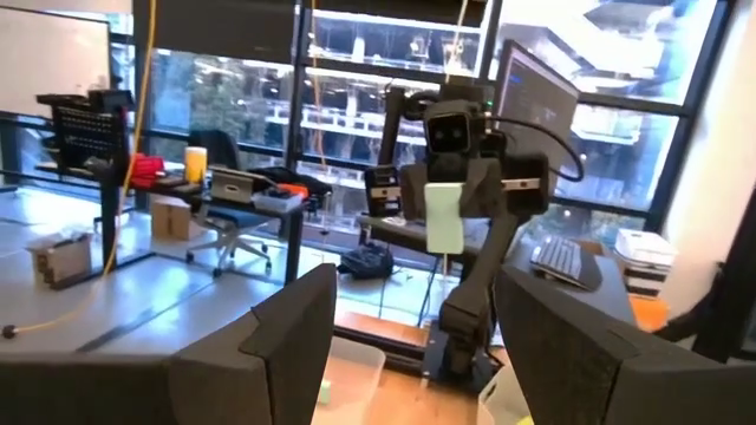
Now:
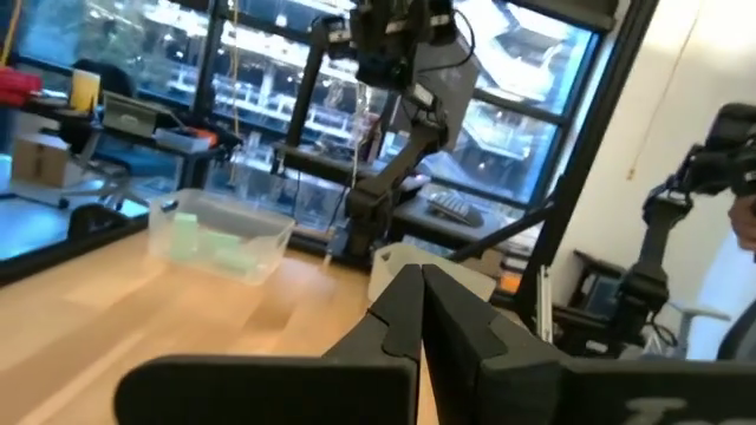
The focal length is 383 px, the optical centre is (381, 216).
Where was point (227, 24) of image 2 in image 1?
[308, 69]
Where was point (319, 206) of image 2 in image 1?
hidden
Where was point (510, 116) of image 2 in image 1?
[616, 108]
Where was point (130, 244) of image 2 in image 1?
hidden
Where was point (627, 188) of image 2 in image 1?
out of view
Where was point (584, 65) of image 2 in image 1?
[710, 38]
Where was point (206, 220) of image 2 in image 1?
hidden
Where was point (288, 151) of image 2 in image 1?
[374, 224]
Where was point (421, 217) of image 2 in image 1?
hidden
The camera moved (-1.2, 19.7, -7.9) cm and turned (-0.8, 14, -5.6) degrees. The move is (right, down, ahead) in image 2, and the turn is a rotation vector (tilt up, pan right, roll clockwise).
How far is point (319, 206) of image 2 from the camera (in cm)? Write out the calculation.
Same point in image 1: hidden, so can't triangulate
Estimated depth ≈ 329.6 cm
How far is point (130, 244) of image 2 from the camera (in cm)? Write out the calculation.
Same point in image 1: hidden, so can't triangulate
Estimated depth ≈ 58.1 cm
